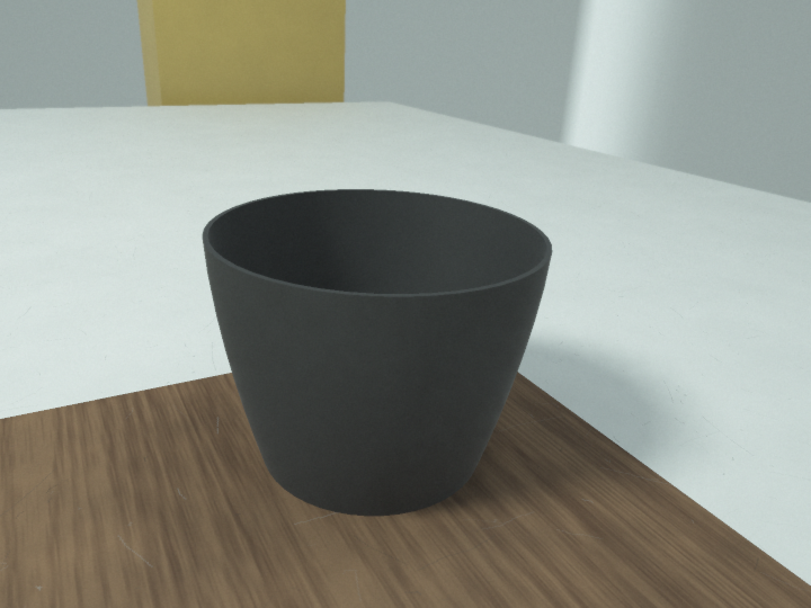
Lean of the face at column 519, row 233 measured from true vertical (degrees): 3
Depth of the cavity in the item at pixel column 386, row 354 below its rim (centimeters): 11
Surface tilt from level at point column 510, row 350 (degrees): 81
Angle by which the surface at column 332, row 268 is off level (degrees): 81
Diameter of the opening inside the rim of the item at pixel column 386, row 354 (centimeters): 15
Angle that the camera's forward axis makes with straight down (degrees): 67
